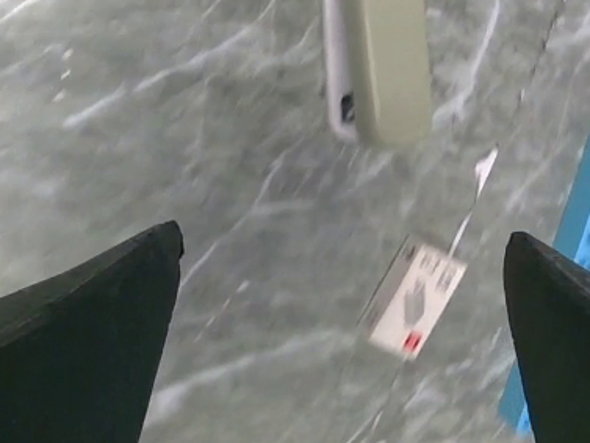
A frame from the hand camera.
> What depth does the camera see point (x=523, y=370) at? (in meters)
0.130 meters.
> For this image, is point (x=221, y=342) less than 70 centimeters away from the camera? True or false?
True.
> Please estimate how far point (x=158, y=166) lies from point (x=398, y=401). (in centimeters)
The distance is about 18.1 centimeters.
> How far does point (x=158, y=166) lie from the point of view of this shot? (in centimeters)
It's roughly 25.7 centimeters from the lens.
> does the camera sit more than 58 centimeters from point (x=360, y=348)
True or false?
False.
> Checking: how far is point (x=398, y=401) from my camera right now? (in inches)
I'd estimate 13.2 inches.
